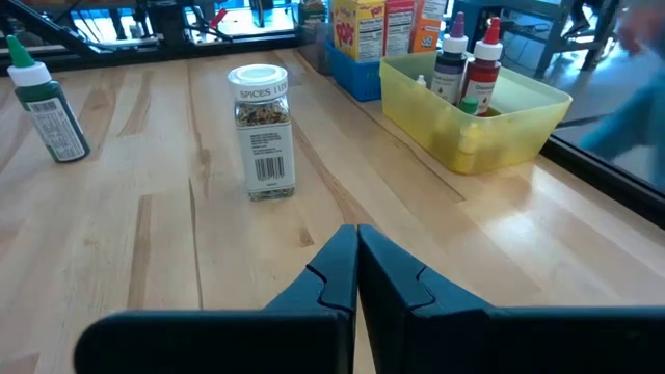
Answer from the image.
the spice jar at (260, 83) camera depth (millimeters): 242
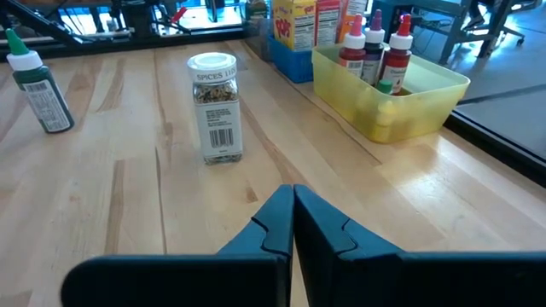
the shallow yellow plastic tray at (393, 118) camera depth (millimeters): 310
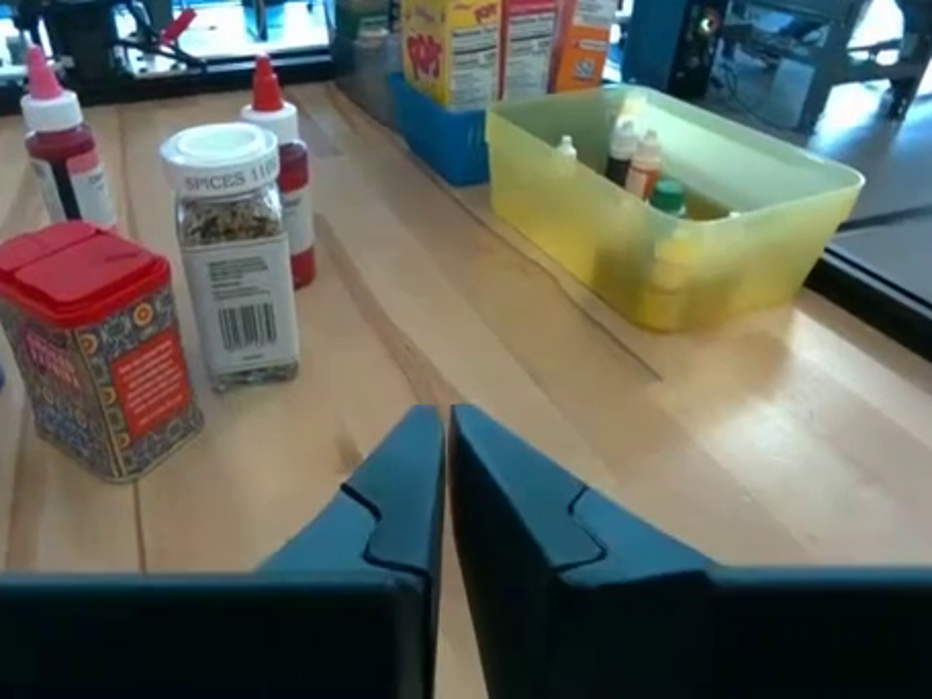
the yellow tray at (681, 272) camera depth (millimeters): 313
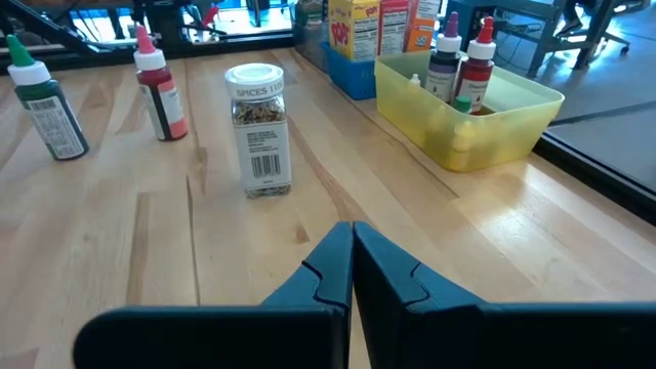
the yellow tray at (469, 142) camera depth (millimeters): 309
